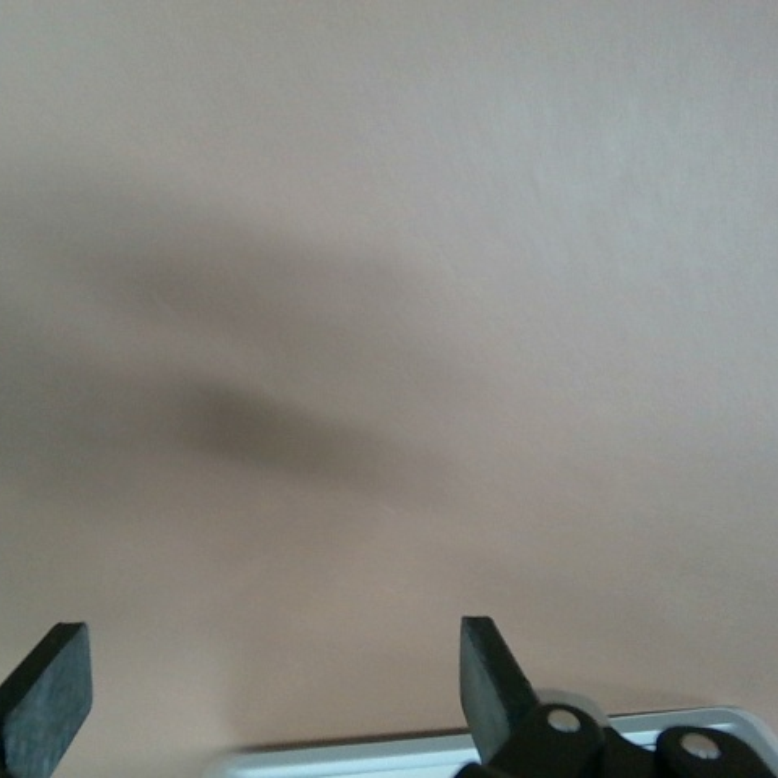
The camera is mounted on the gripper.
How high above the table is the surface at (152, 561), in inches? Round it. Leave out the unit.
0
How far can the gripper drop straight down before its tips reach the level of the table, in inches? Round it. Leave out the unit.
6
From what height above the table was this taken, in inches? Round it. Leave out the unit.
11
